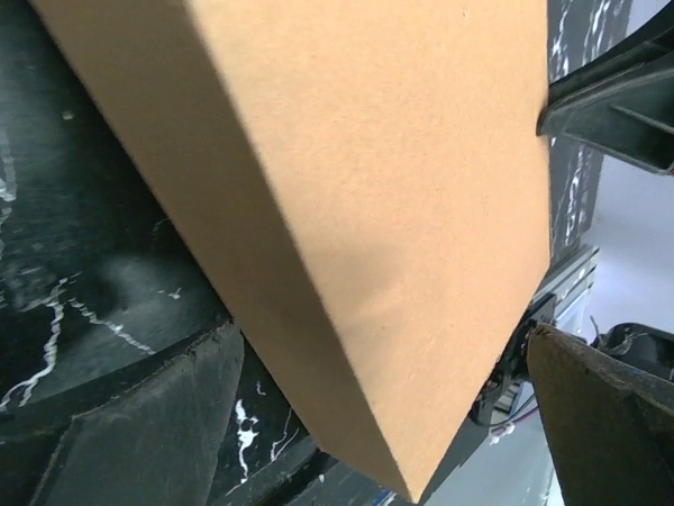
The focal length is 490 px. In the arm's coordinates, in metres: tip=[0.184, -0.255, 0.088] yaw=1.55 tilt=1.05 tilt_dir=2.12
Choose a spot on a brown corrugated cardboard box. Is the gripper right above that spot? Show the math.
Brown corrugated cardboard box: pixel (321, 123)
Spot straight below the gripper: (355, 322)
Gap right in the picture ≈ -0.013 m
Gap up in the picture ≈ 0.062 m
Picture right, in the arm's axes = (cos(yaw), sin(yaw)) = (cos(1.55), sin(1.55)) = (0.021, 1.000)
Picture up, in the arm's axes = (-sin(yaw), cos(yaw)) = (-1.000, 0.021)
Move = gap right × picture right + gap up × picture up = -0.013 × (0.021, 1.000) + 0.062 × (-1.000, 0.021) = (-0.062, -0.012) m
New position = tip + move = (0.184, -0.255) + (-0.062, -0.012) = (0.122, -0.267) m
Length of the move = √((-0.062)² + (-0.012)²) = 0.063 m
Lined up (within 0.02 m)? 0.063 ≥ 0.02, so no
